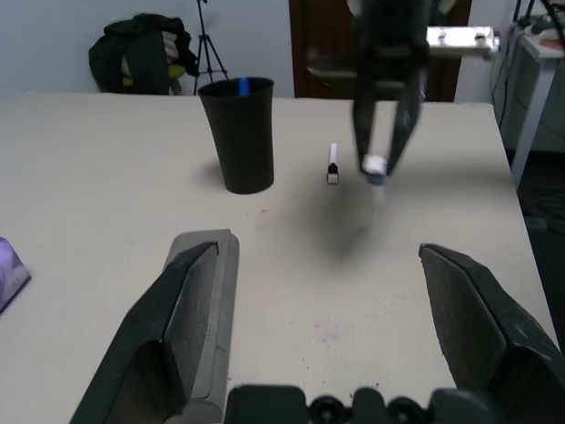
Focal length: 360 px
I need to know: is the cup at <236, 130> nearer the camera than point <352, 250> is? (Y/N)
N

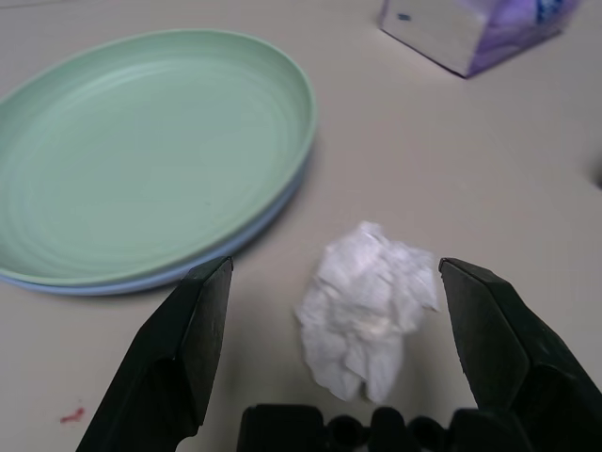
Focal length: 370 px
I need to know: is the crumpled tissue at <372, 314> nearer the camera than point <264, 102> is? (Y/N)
Y

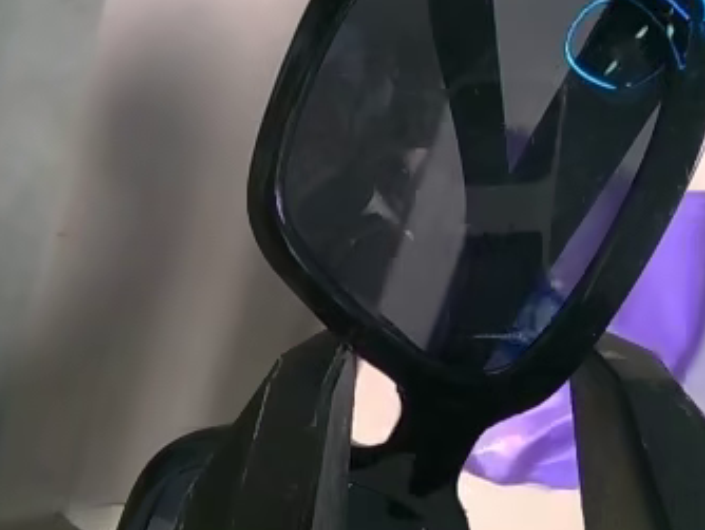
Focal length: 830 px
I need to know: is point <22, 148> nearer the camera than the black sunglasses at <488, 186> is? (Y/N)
N

